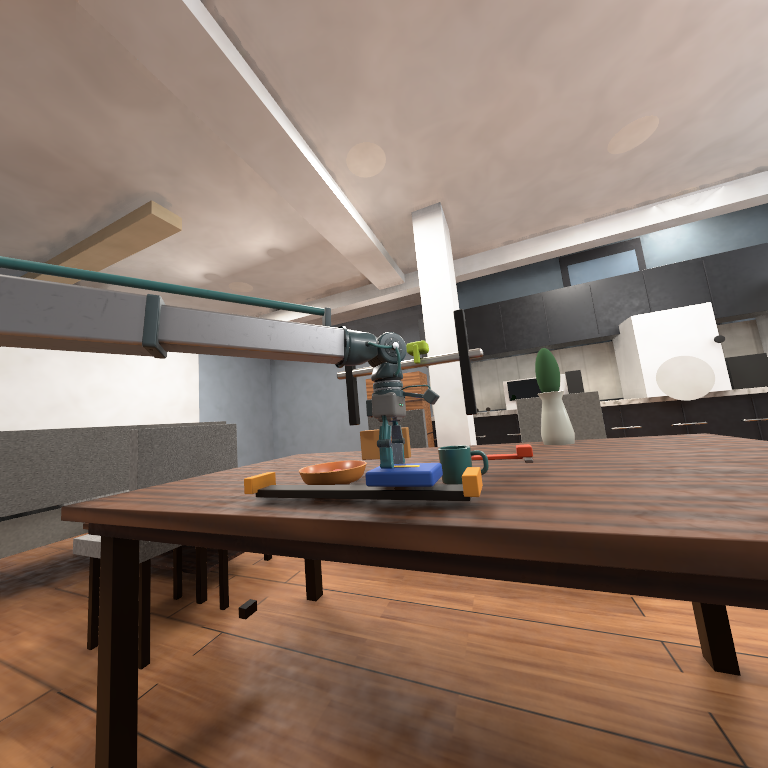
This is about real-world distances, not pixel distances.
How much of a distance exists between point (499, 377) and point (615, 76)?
110.13 inches

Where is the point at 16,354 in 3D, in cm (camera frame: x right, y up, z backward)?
(-394.7, 31.7, -312.0)

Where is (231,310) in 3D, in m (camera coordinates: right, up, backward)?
(-2.598, 1.252, -4.947)

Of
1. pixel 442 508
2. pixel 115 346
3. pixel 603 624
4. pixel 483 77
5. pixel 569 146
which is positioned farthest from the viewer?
pixel 569 146

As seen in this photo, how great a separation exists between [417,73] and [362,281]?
2653 millimetres

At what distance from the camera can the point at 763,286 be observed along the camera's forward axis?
280.3cm

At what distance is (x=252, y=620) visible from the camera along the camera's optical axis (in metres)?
1.437

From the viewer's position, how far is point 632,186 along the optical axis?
2905mm

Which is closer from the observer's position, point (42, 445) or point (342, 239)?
point (42, 445)

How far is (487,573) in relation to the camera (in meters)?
0.437

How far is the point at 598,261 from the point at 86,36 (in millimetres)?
4698

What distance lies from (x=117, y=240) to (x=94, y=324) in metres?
3.329

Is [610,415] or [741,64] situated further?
[610,415]

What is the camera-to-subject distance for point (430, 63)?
1735 millimetres

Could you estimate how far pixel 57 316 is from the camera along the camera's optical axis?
0.370m

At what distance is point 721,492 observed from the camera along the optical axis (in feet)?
1.498

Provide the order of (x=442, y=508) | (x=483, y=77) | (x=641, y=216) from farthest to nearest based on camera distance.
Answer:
(x=641, y=216)
(x=483, y=77)
(x=442, y=508)

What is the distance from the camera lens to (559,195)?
293.7 centimetres

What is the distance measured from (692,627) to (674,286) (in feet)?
10.885

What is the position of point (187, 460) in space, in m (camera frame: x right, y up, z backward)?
(-0.964, -0.375, -1.425)

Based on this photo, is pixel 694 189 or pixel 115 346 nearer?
pixel 115 346

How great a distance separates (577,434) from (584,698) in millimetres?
1393

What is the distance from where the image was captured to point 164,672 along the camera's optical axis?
116.6 centimetres
